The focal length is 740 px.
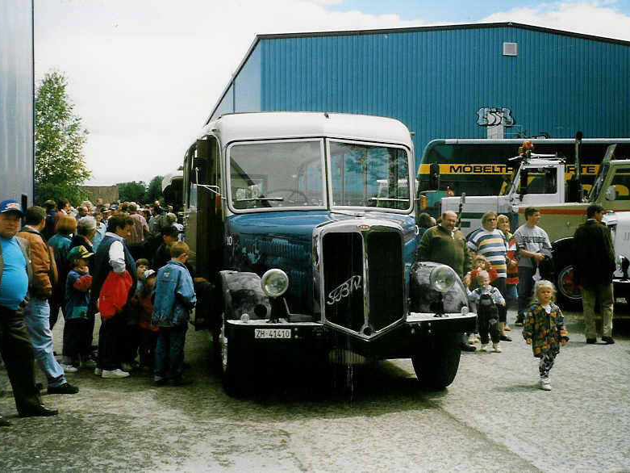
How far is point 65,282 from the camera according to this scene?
25.9 ft

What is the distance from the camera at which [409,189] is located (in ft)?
26.1

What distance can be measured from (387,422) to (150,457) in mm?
1902

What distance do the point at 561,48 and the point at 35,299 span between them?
784 inches

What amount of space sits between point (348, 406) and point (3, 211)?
3176mm

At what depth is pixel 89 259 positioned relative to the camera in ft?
26.2

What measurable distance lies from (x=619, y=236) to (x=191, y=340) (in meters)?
6.31

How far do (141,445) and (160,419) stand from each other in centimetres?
74

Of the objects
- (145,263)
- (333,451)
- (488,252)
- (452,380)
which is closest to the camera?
(333,451)

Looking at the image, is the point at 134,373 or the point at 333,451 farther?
the point at 134,373

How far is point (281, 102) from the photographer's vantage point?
2287cm

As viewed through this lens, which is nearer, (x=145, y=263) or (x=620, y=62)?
(x=145, y=263)

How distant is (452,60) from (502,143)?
391 cm

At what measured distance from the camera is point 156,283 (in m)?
7.12

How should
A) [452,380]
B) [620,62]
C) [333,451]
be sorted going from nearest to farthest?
[333,451] < [452,380] < [620,62]

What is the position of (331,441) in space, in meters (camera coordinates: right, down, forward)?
(0.11, 1.45, 5.21)

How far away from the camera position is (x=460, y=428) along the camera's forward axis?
5.57 meters

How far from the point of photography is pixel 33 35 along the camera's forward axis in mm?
5672

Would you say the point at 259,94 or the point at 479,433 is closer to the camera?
the point at 479,433

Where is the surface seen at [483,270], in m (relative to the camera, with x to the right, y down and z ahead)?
(2.08, 0.42, 9.12)

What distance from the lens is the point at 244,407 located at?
20.5 ft

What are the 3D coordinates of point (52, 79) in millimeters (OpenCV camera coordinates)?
(-2118, -1264, 5923)

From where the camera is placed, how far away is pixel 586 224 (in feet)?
31.5
